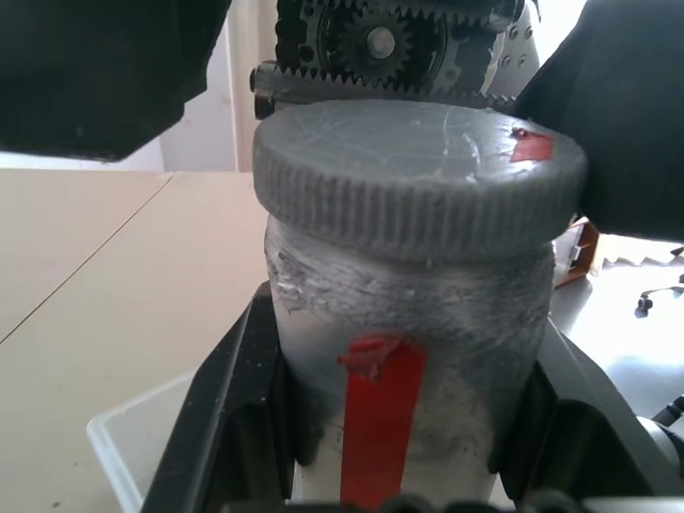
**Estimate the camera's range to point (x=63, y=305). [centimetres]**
35.0 centimetres

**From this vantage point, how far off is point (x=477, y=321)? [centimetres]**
5.6 centimetres

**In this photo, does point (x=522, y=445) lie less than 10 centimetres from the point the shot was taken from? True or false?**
true

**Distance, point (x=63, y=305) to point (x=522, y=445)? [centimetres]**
38.8 centimetres

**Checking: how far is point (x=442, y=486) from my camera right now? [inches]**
2.7 inches

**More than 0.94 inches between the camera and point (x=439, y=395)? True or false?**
true

